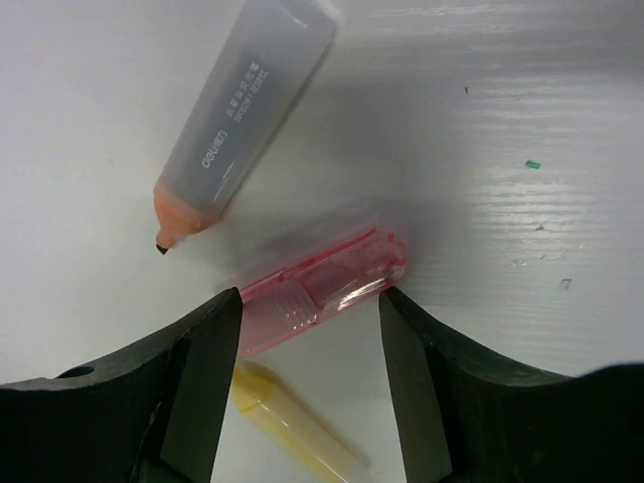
Input: the depth at the pink marker seen at x=322, y=290? (in inches)
Output: 5.9 inches
Input: quick check: the yellow marker seen at x=293, y=424 or the spot at pixel x=603, y=271 closer to cam?
Output: The spot at pixel x=603, y=271
Input: The yellow marker seen at x=293, y=424 and the pink marker seen at x=322, y=290: distance? (in inches)
Output: 3.1 inches
Input: How far is the spot at pixel x=206, y=410 from me, looking through this camera? (in inches)
Output: 4.2 inches
